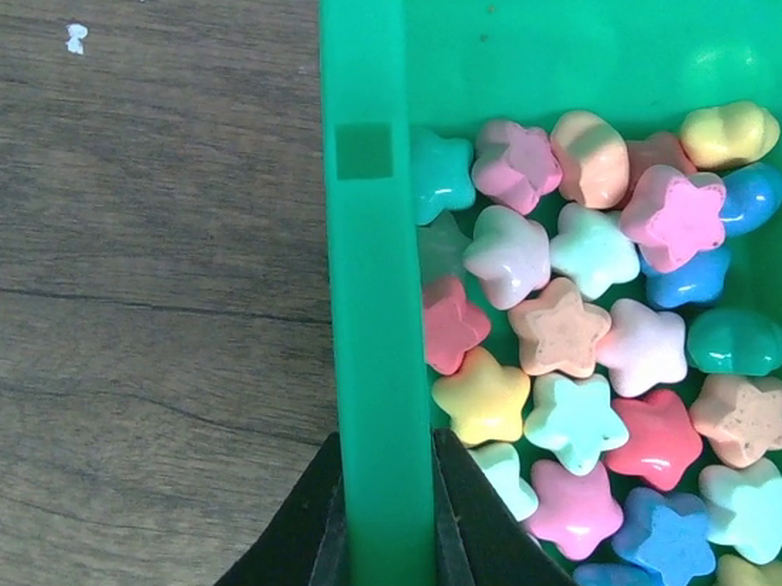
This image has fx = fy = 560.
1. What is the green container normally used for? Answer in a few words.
holding small items
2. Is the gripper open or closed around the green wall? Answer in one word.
closed
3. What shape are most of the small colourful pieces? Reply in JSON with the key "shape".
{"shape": "star"}
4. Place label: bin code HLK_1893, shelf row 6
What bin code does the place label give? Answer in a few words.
HLK_1893
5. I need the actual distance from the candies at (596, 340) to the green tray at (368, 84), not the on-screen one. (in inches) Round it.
roughly 3 in
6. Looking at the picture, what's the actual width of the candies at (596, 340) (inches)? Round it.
Roughly 1 in.
